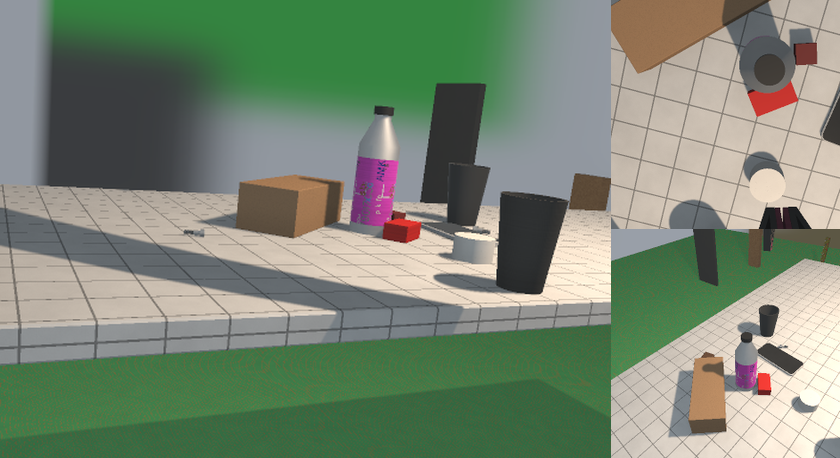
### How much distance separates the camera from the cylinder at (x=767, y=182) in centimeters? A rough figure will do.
54 centimetres

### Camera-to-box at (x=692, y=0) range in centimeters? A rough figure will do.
46 centimetres

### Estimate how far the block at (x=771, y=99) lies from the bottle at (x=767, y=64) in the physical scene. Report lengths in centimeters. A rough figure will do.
18 centimetres

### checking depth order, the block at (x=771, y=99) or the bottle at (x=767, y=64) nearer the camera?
the bottle

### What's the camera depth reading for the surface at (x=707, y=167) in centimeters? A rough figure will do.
58 centimetres

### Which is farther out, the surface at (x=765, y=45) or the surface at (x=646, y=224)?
the surface at (x=646, y=224)

